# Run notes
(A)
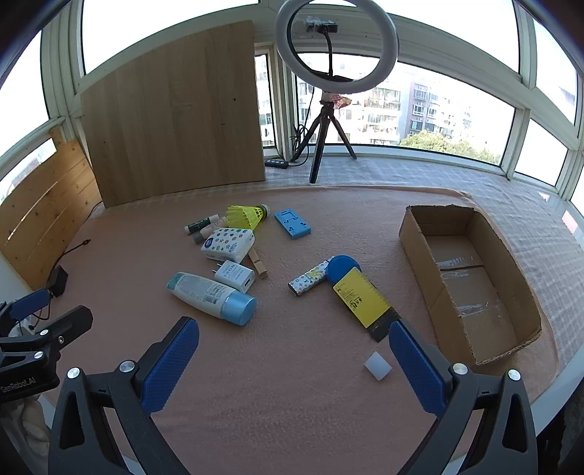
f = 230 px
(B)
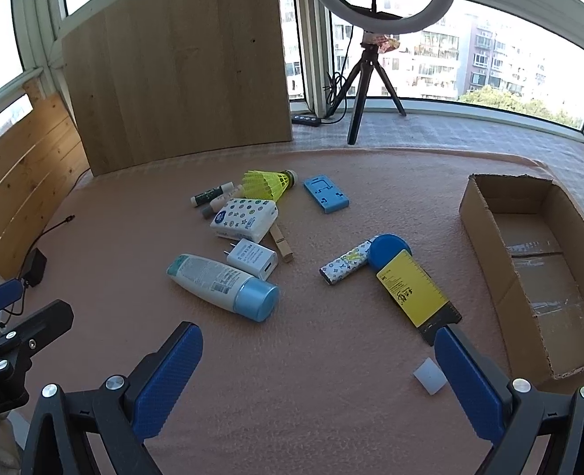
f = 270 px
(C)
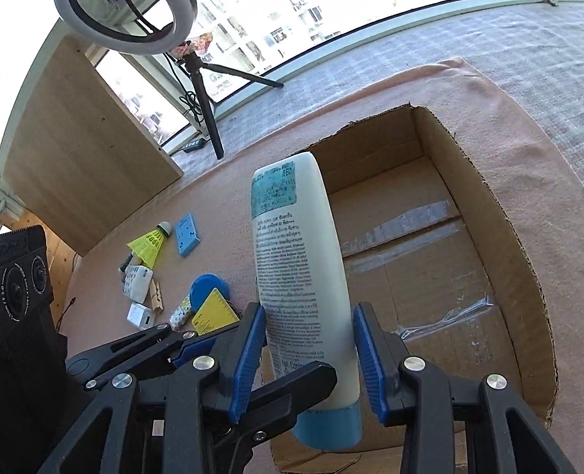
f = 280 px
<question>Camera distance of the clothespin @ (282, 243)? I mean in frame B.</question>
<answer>32.2 centimeters</answer>
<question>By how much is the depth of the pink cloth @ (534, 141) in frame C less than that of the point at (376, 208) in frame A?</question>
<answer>23.3 centimeters</answer>
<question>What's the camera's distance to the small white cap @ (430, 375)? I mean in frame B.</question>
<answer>19.3 centimeters</answer>
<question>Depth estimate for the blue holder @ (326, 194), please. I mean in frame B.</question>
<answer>37.6 centimeters</answer>
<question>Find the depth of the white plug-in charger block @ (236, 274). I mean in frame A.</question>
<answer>30.3 centimeters</answer>
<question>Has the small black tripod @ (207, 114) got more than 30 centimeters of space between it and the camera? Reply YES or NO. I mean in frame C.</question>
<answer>YES</answer>
